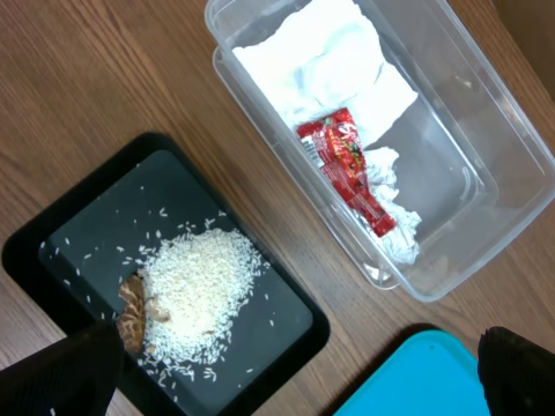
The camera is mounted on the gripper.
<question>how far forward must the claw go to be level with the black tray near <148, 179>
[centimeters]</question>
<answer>About 29 cm, forward only.</answer>
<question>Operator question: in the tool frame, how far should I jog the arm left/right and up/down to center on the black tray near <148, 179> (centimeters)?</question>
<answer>It's 16 cm to the left and 7 cm down.</answer>
